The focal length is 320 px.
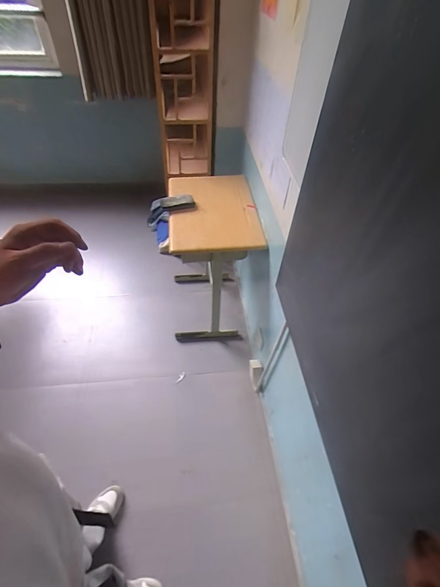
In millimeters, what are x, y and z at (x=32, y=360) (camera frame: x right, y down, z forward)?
(-1045, 375, 1760)

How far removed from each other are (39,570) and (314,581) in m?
1.288

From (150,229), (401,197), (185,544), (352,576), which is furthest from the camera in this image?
(150,229)

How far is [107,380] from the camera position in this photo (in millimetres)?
1736

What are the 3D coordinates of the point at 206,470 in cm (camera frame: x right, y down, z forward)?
(-6.5, 88.0, 157.2)

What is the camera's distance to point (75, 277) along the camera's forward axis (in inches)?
85.24

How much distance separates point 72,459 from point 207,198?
1462mm

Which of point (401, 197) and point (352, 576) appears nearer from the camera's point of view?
point (401, 197)

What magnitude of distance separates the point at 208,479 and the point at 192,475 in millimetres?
82

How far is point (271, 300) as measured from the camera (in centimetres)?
140.7

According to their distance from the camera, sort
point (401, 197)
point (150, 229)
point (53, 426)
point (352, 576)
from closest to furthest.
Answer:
1. point (401, 197)
2. point (352, 576)
3. point (53, 426)
4. point (150, 229)

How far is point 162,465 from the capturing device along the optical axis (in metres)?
1.586

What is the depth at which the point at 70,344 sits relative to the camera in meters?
1.872

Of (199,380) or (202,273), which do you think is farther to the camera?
(202,273)

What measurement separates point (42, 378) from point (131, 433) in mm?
569

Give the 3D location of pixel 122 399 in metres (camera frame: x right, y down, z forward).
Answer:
(-0.524, 0.566, 1.692)

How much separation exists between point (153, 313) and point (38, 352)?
685 mm

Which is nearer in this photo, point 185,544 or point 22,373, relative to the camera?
point 185,544

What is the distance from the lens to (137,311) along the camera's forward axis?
6.796ft

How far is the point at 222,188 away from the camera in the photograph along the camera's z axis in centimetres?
165.5

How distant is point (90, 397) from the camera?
1.690 meters

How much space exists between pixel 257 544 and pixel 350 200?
4.787 feet

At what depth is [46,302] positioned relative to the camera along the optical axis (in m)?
2.120
